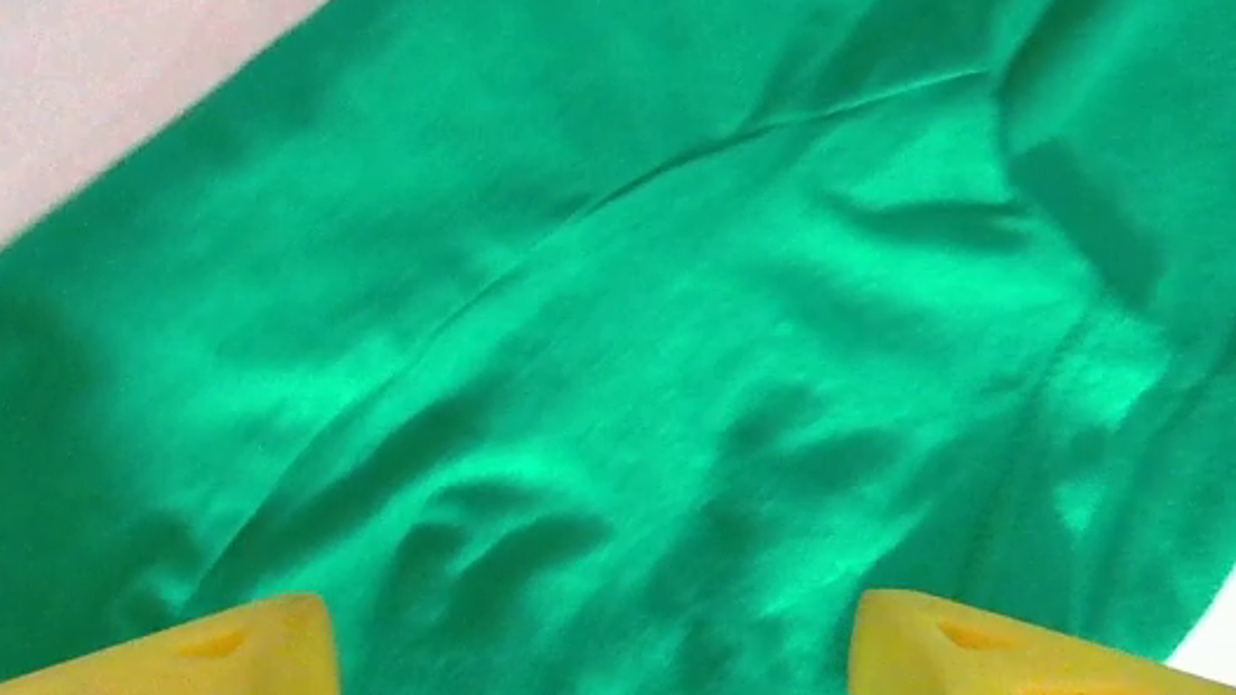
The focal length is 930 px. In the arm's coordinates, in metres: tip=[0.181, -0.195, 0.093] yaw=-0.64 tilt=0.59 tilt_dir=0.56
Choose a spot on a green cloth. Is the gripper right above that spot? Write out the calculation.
Green cloth: pixel (788, 210)
Going straight down, the gripper lands at: (494, 535)
Error right in the image ≈ 0.057 m
Error up in the image ≈ 0.060 m
Image right, in the arm's axes = (cos(yaw), sin(yaw)) = (cos(-0.64), sin(-0.64)) = (0.802, -0.597)
Image up, in the arm's axes = (-sin(yaw), cos(yaw)) = (0.597, 0.802)
Move = error right × image right + error up × image up = 0.057 × (0.802, -0.597) + 0.060 × (0.597, 0.802) = (0.082, 0.014) m
Goal = tip + move = (0.181, -0.195) + (0.082, 0.014) = (0.263, -0.181) m
Length of the move = √(0.082² + 0.014²) = 0.083 m
Lined up (within 0.02 m)? 0.083 ≥ 0.02, so no
